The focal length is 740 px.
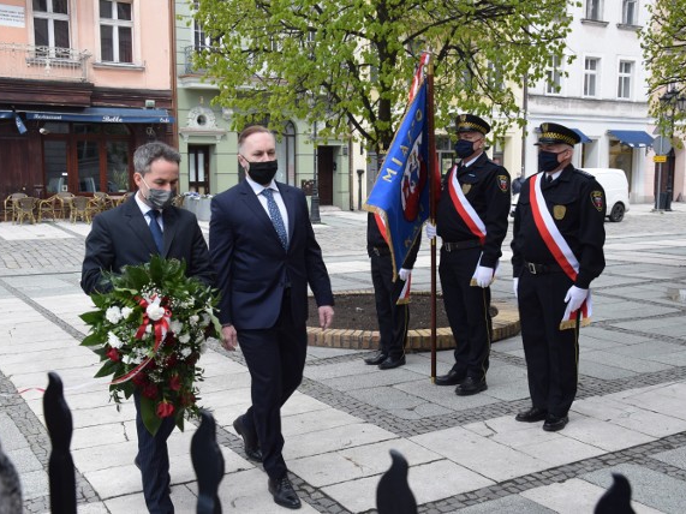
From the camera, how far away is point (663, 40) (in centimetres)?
1325

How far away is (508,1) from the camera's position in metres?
8.06

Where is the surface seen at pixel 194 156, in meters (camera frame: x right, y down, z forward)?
(-5.66, -3.81, 27.83)

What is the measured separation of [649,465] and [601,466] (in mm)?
288

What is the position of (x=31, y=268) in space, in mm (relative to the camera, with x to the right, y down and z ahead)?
(-5874, 215, 13794)

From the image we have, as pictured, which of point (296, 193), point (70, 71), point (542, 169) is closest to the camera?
point (296, 193)

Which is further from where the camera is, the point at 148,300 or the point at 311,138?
the point at 311,138

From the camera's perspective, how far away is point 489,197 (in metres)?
5.79

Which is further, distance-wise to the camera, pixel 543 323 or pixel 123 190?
pixel 123 190

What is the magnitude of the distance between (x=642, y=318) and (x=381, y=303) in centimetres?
400

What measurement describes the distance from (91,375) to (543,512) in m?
4.18

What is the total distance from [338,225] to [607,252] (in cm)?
988

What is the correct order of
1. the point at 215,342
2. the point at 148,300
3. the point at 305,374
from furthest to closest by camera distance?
1. the point at 215,342
2. the point at 305,374
3. the point at 148,300

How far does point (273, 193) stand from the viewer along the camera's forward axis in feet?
13.8

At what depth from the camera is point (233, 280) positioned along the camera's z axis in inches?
163

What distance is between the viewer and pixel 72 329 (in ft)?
27.4

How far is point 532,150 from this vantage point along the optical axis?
3403 centimetres

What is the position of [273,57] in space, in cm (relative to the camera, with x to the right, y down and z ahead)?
(-81, -232, 851)

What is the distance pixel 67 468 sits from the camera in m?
1.71

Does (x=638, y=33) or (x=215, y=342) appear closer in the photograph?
(x=215, y=342)

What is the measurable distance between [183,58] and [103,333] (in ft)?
81.2

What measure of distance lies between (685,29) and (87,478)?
13.0 m

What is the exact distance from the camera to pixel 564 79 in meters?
34.3
